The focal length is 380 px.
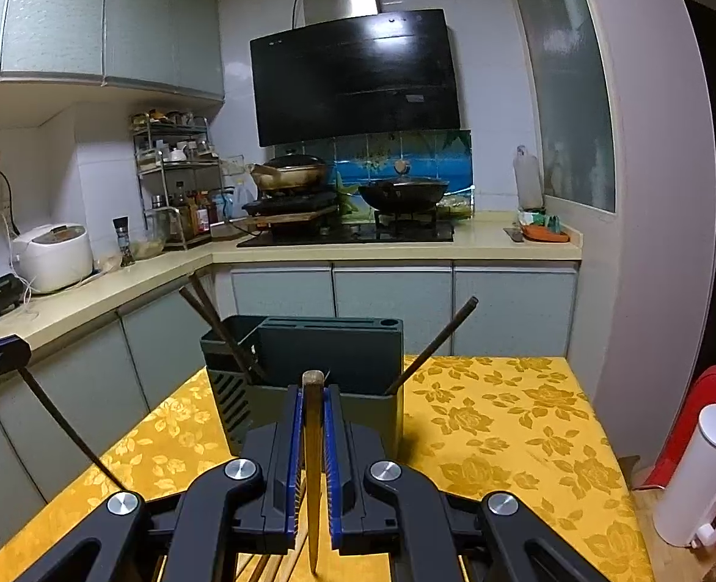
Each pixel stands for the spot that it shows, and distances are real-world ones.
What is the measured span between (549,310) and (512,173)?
0.69m

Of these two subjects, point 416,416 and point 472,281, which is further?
point 472,281

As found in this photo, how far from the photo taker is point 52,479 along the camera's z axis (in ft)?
1.86

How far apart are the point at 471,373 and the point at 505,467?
0.733ft

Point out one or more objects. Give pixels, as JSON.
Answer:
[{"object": "white kettle", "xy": [705, 473]}]

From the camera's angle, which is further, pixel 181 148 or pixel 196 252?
pixel 181 148

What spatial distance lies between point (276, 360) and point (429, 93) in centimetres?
128.7

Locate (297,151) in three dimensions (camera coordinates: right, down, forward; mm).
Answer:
(-261, -639, 1621)

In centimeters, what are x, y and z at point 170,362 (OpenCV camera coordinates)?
(-57.1, 21.8, 104.1)

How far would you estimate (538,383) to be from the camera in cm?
53.5

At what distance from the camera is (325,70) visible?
135.1 centimetres

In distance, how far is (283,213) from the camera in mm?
1285

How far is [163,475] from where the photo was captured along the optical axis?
0.38 m

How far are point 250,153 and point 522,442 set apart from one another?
1.67 metres

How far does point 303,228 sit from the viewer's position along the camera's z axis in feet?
4.32

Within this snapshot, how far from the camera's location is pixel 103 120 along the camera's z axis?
1094mm

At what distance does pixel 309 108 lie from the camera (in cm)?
142.1

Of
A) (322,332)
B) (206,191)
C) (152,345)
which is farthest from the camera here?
(206,191)
